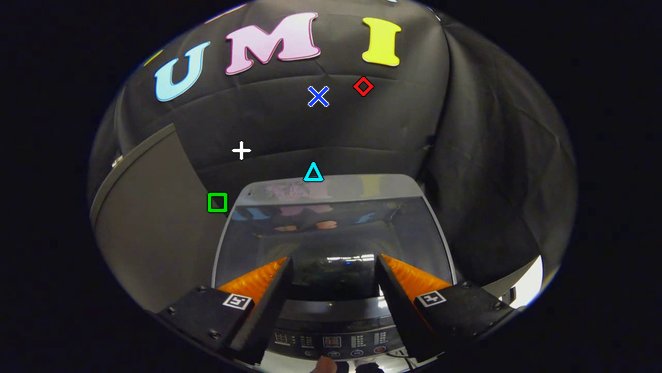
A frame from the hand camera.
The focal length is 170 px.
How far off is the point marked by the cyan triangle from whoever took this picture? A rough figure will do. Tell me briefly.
It's 78 cm away.

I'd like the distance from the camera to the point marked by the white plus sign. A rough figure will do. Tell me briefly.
About 64 cm from the camera.

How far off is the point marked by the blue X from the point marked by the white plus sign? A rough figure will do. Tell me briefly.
About 42 cm.

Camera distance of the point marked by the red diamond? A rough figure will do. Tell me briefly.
53 cm from the camera.

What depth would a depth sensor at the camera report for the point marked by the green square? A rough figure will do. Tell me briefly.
Roughly 82 cm from the viewpoint.

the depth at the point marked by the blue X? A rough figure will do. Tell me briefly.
Its depth is about 54 cm.

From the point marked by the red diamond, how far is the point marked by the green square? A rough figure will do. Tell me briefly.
The distance is about 100 cm.

